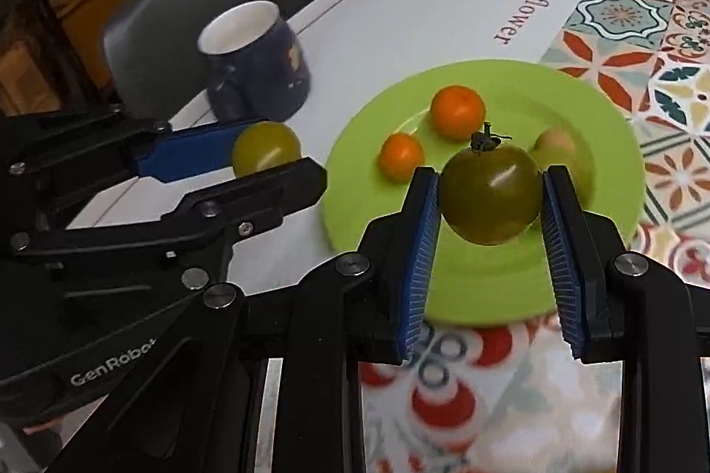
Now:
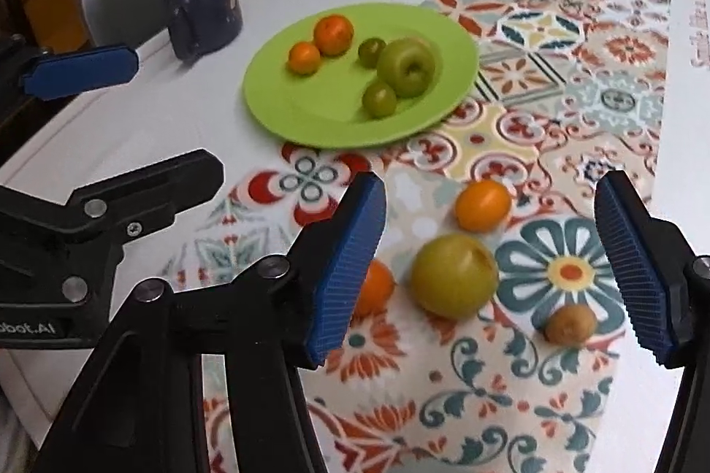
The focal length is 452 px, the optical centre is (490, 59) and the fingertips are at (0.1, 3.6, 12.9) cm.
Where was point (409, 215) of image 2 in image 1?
[566, 406]
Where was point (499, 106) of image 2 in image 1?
[670, 232]
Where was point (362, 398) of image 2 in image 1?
out of view
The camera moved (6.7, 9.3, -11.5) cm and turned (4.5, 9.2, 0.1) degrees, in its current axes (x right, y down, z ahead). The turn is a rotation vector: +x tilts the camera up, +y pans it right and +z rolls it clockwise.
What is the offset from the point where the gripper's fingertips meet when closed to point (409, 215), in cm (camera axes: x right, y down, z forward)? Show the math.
Same point in image 1: (566, 406)
Lens distortion: too large to triangulate
Estimated depth ≈ 28.8 cm
Right of the camera ≈ -5.4 cm
Down from the camera ≈ 10.5 cm
From the fingertips = (right, down, depth) - fingertips = (-5.4, 10.5, 28.8) - (0.1, 3.6, 12.9) = (-5.5, 6.9, 15.9) cm
Between the fingers? no
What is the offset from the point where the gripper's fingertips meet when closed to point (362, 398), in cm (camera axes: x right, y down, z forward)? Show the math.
Same point in image 1: out of view, so can't triangulate
Estimated depth ≈ 18.2 cm
Right of the camera ≈ -6.8 cm
Down from the camera ≈ 18.0 cm
From the fingertips = (right, down, depth) - fingertips = (-6.8, 18.0, 18.2) - (0.1, 3.6, 12.9) = (-6.9, 14.4, 5.3) cm
Between the fingers? no
